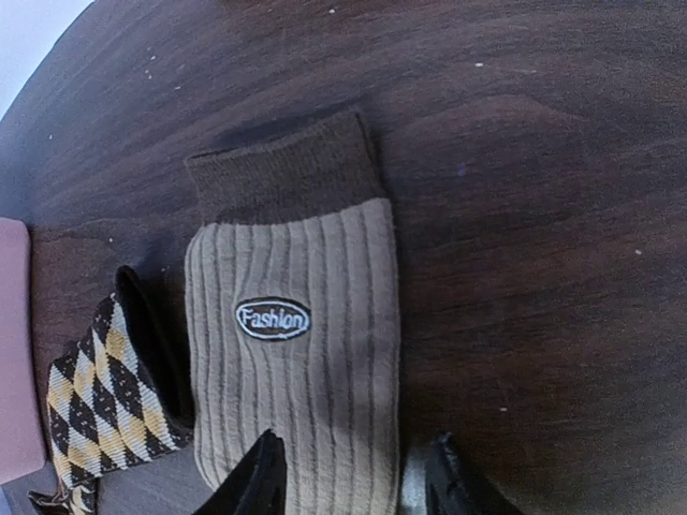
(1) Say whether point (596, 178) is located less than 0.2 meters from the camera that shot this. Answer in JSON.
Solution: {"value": true}
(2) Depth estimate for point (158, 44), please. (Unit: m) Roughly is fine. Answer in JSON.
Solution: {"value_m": 0.16}
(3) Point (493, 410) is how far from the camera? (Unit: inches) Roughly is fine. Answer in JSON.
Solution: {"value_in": 4}
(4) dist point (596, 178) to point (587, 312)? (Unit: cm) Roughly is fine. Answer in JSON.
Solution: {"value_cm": 4}
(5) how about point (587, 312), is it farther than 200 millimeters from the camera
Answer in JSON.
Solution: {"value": false}
